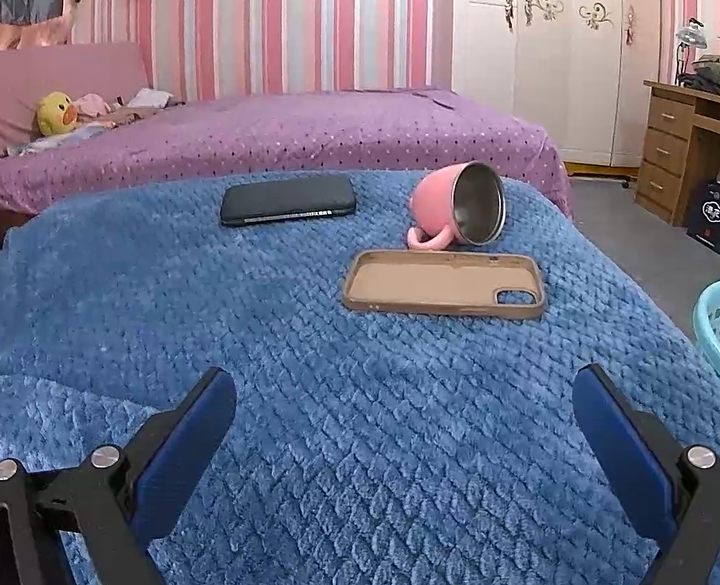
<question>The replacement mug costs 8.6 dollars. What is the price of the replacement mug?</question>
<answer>8.6 dollars</answer>
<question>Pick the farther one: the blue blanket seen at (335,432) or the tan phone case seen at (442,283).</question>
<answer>The tan phone case.</answer>
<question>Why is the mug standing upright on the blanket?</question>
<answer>The mug isn't upright; it is lying on its side.</answer>
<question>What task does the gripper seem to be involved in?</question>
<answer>Picking up or arranging household items</answer>
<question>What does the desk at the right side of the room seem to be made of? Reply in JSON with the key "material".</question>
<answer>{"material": "wood"}</answer>
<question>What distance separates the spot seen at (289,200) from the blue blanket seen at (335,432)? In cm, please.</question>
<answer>Around 31.0 cm.</answer>
